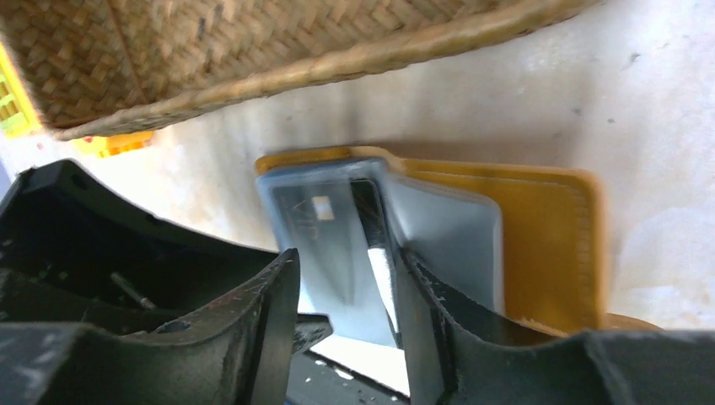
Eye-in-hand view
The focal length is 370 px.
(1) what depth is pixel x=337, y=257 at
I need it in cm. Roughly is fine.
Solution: 16 cm
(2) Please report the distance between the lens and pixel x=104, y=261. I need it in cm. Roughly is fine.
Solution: 15 cm
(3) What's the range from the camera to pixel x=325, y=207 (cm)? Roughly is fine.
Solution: 15 cm
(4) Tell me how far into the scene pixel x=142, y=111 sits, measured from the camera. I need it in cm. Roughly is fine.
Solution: 12 cm
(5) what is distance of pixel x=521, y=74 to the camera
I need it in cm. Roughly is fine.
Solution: 11 cm
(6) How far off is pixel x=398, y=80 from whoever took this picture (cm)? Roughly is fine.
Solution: 14 cm
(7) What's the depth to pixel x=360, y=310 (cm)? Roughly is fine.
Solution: 16 cm
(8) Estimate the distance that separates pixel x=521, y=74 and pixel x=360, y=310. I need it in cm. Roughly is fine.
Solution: 11 cm
